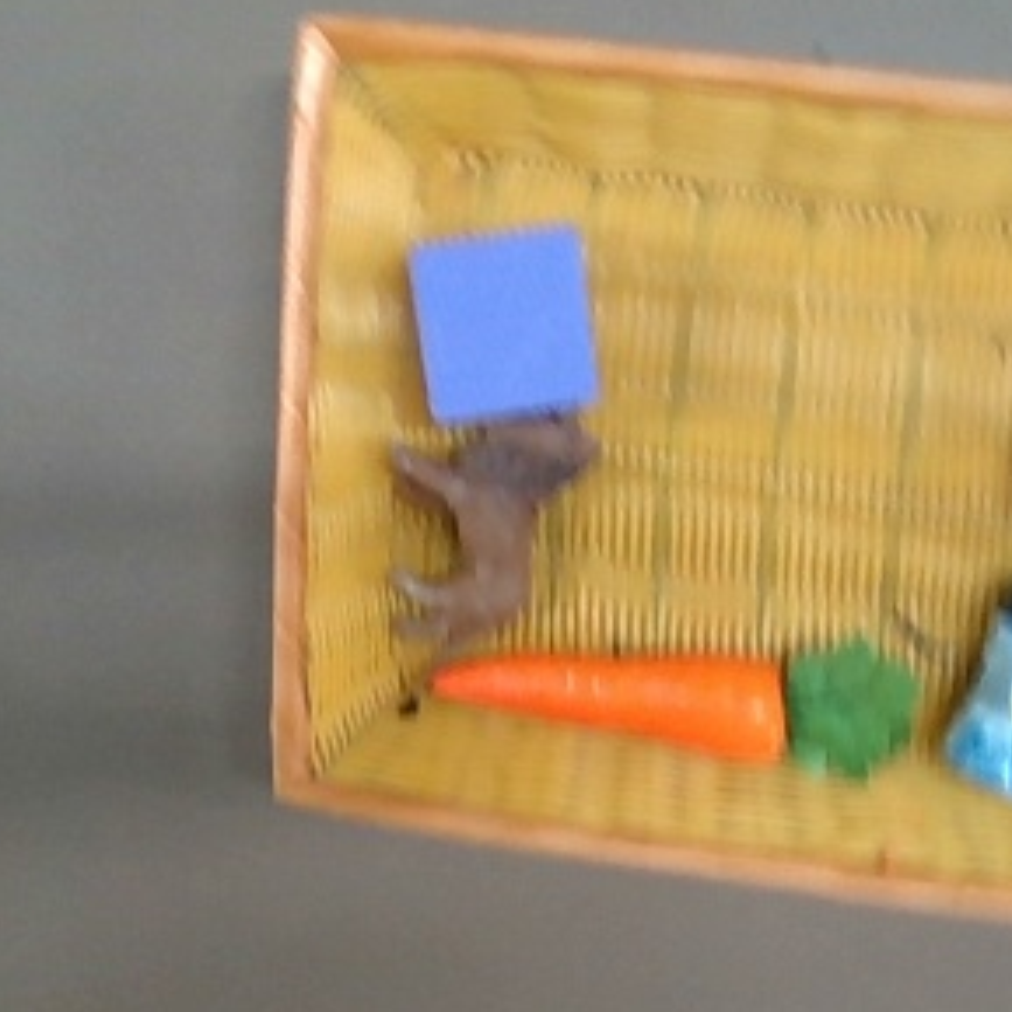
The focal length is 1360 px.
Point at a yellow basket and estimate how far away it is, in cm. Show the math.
Pixel: (856, 274)
Endpoints: (793, 886), (887, 76)
Span in the image = √((887 - 793)² + (886 - 76)²) = 815 px
Actual span ≈ 29.0 cm
Distance = focal length × actual span / span in the image = 1360 × 29.0 / 815 = 48.4 cm
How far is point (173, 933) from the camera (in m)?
0.594
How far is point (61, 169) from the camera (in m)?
0.532
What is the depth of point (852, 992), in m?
0.579
